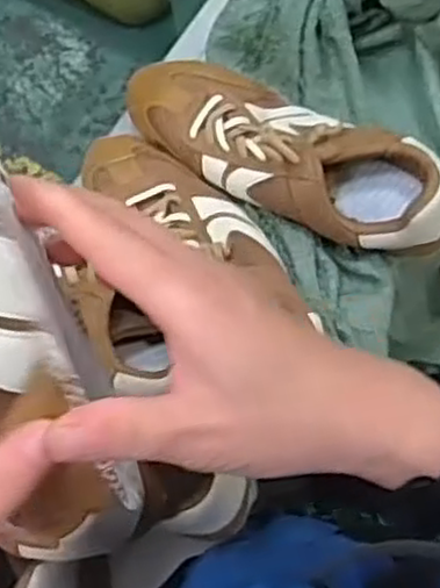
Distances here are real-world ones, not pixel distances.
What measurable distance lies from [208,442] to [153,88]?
1.385 feet

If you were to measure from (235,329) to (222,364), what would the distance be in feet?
0.04

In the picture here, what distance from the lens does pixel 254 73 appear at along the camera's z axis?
2.139 ft

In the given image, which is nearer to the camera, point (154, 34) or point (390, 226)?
point (390, 226)

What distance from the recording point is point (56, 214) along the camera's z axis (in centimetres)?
26.8

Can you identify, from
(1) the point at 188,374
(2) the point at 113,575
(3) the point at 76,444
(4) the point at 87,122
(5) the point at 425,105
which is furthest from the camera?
(4) the point at 87,122

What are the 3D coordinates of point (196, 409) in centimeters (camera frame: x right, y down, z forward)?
(-0.8, 3.7, 26.1)

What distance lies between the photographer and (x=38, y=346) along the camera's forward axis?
27.0cm

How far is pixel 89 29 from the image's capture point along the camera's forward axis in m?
0.74

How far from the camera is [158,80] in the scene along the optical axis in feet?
2.06

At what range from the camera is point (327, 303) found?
0.58m

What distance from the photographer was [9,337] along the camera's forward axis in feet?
0.86

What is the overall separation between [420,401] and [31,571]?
27.5 cm

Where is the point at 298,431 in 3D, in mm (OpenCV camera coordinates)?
(25, 44, 268)

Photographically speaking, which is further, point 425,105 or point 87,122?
point 87,122

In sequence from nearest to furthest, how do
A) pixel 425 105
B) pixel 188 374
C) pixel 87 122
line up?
pixel 188 374 → pixel 425 105 → pixel 87 122

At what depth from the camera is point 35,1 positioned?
2.449ft

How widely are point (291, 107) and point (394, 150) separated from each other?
0.09 metres

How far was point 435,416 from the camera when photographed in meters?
0.29

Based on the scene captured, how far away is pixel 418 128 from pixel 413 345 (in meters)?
0.27

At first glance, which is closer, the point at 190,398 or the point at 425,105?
the point at 190,398

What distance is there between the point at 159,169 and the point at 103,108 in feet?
0.47

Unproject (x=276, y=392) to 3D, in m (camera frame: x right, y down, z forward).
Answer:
(0.018, 0.031, 0.265)
